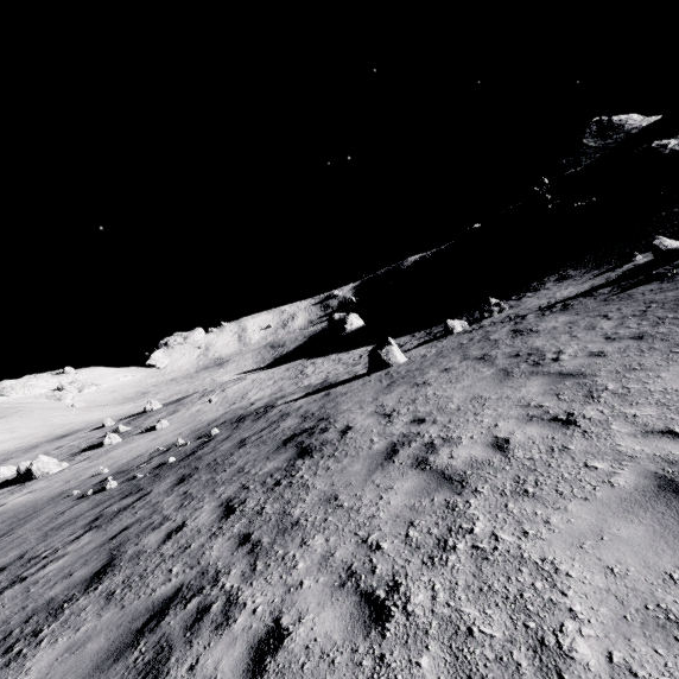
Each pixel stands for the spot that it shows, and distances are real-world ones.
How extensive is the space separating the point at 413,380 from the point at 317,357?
94.9 ft

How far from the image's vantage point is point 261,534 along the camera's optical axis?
18.4 feet

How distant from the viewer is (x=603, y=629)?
2678mm

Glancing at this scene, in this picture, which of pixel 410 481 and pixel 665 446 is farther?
pixel 410 481

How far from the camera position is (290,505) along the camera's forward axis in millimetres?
6253

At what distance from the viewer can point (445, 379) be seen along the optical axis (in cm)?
1063

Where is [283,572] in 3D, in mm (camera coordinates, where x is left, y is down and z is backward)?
(671, 2779, -4527)

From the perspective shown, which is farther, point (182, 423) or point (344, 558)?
point (182, 423)

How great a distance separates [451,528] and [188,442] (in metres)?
14.4

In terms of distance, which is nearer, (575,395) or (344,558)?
(344,558)

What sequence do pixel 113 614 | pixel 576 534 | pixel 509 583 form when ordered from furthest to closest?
1. pixel 113 614
2. pixel 576 534
3. pixel 509 583

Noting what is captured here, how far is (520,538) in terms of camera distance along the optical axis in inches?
149

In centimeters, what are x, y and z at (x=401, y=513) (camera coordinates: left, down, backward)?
(-80, 224, -489)

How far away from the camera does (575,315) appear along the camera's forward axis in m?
12.7

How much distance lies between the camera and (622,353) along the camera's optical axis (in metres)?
7.78

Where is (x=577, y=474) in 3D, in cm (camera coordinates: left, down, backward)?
(-280, 159, -449)

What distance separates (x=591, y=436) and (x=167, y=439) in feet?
66.5

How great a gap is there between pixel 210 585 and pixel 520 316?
1576cm

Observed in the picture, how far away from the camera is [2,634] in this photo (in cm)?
542

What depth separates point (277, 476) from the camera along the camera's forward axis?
7764 millimetres

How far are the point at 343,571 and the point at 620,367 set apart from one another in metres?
6.34

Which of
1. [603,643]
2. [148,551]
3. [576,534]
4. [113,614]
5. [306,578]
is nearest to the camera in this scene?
[603,643]

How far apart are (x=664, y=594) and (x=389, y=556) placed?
2333 mm
